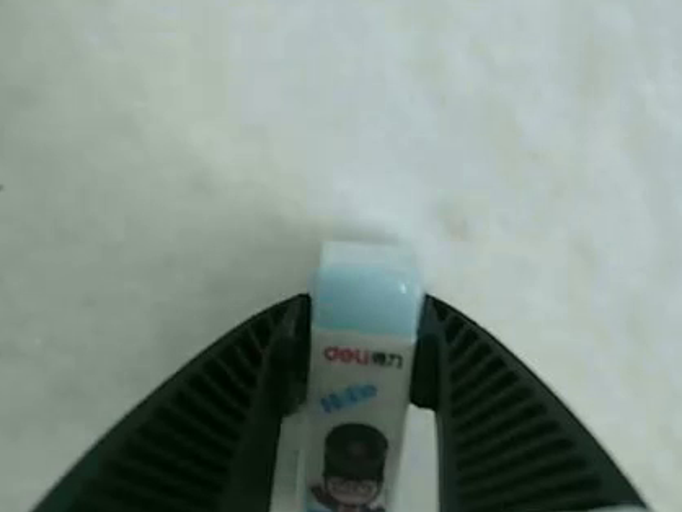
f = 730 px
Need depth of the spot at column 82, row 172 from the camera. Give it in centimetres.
Around 14.7 centimetres

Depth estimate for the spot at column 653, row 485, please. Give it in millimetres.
Around 154 millimetres

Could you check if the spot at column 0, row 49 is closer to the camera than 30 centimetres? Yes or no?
Yes

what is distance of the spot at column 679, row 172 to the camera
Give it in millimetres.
Around 134 millimetres

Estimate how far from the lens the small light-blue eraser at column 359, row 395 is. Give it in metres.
Around 0.128 metres

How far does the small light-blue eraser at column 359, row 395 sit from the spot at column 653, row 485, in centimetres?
Around 7.1 centimetres

